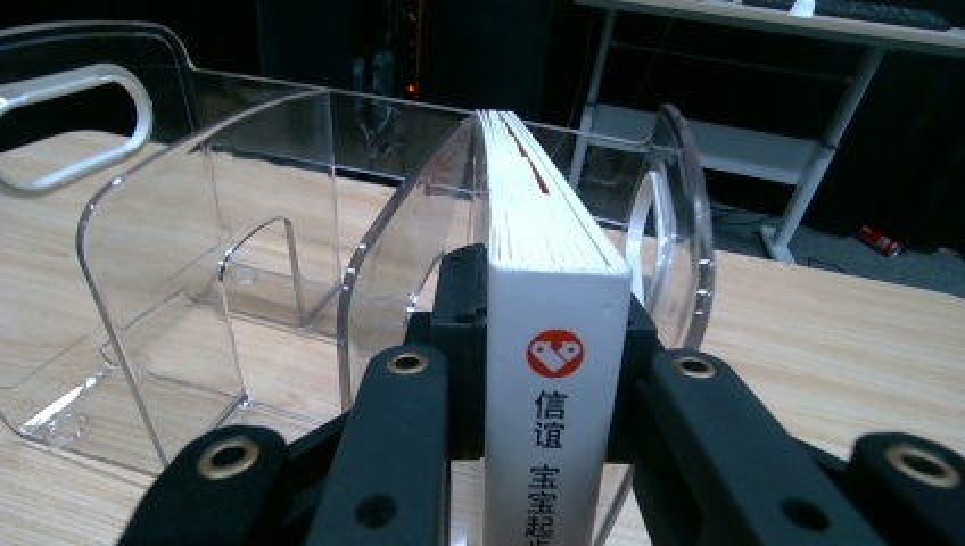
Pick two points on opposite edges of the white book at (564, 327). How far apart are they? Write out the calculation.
Real span ~ 1.9 cm
Endpoints: (488, 329), (624, 327)
Span in pixels = sqrt((624 - 488)**2 + (329 - 327)**2) = 136 px
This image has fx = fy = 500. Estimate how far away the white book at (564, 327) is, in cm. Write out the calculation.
Distance = focal length * real span / span in pixels = 500 * 1.9 / 136 = 7.0 cm
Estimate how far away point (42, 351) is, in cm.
25.0
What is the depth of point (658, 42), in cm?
151.3
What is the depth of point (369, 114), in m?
0.243
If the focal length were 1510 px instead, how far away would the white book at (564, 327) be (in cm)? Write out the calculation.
Distance = focal length * real span / span in pixels = 1510 * 1.9 / 136 = 21.1 cm
